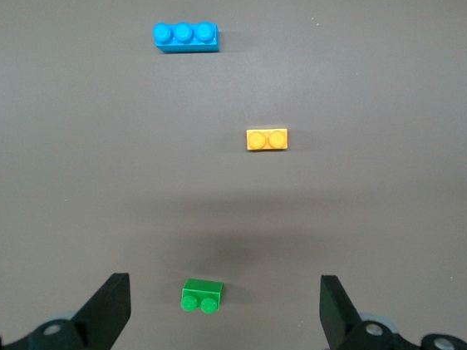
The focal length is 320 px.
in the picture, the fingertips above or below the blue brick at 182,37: Below
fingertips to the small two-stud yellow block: 13.7 inches
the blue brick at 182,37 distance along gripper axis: 13.1 inches
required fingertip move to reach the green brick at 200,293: 2.6 inches to the left, then 7.4 inches down, then 13.6 inches forward
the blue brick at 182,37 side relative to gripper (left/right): Left
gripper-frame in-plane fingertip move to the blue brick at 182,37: 3.4 inches to the left, then 8.5 inches up
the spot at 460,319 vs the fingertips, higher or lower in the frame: Lower
